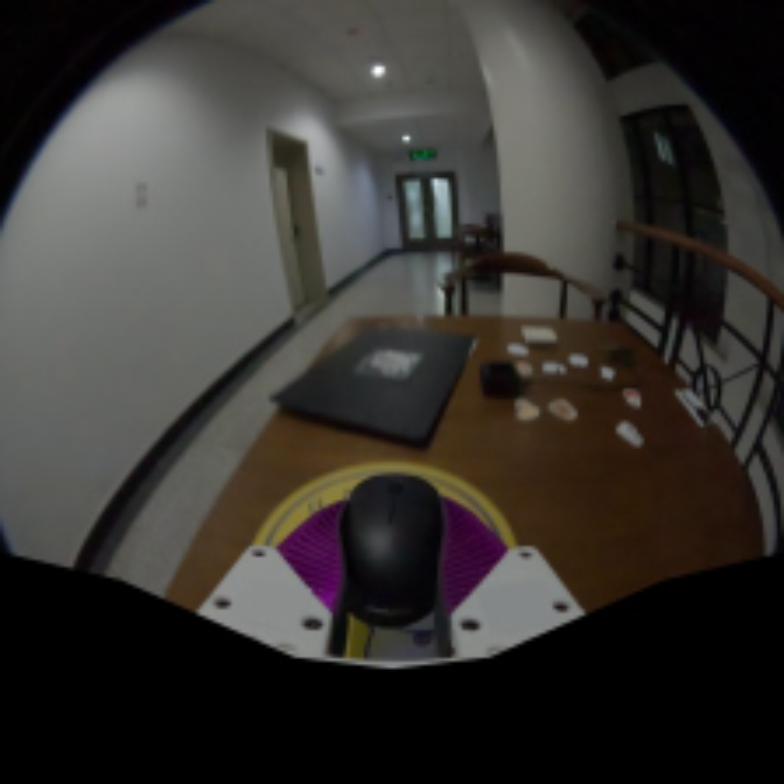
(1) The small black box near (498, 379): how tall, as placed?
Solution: about 3.2 centimetres
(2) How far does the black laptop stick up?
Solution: about 1.9 centimetres
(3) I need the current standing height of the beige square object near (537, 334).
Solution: about 2.0 centimetres
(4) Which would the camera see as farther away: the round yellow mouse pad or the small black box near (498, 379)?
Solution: the small black box
